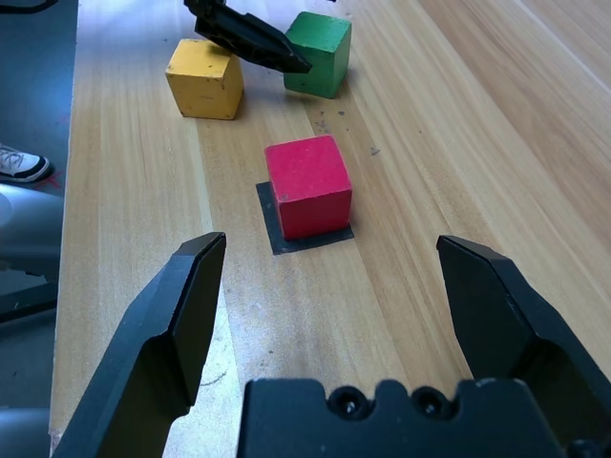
To grasp the red block at pixel 308,174, the gripper must open about 3.9cm.
Measured from the camera, the farther of the red block at pixel 308,174 and the green block at pixel 321,37 is the green block.
Going straight from the red block at pixel 308,174 to the yellow block at pixel 202,72 covers 11.0cm.
